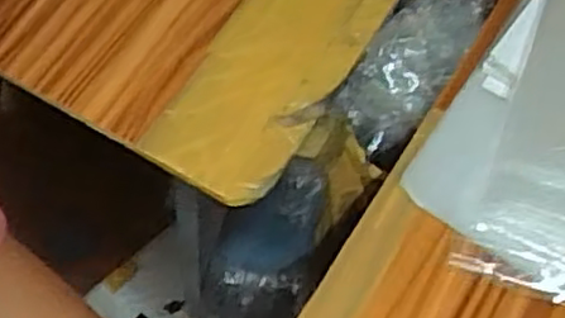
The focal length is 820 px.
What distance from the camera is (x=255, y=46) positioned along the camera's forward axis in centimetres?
60.3

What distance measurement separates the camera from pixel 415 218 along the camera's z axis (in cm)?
53.6

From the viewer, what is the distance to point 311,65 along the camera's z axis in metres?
0.591

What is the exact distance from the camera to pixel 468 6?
0.723m

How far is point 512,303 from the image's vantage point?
1.683ft

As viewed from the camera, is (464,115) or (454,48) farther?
(454,48)

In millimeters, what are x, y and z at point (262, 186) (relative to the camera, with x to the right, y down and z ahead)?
(-14, 18, 545)

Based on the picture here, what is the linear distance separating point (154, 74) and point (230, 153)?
84 millimetres

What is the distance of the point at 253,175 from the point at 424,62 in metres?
0.168

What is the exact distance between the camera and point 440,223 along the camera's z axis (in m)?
0.533

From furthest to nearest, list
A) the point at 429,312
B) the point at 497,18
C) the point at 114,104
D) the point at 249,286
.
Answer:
the point at 249,286
the point at 497,18
the point at 114,104
the point at 429,312

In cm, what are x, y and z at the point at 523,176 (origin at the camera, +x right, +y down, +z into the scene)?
(15.2, 1.1, 53.7)

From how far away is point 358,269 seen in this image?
1.698 feet

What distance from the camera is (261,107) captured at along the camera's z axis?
57.1cm

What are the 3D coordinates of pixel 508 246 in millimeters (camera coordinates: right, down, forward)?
(137, 53, 521)

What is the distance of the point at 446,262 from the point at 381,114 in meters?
0.186

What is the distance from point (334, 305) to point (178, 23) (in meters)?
0.246

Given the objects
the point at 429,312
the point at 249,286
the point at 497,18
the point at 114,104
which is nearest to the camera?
the point at 429,312

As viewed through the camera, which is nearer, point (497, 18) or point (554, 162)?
point (554, 162)

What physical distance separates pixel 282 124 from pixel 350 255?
0.105m

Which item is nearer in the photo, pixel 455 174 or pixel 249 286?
pixel 455 174

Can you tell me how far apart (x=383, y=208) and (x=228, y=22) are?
19.0 cm

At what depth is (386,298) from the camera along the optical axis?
1.671ft
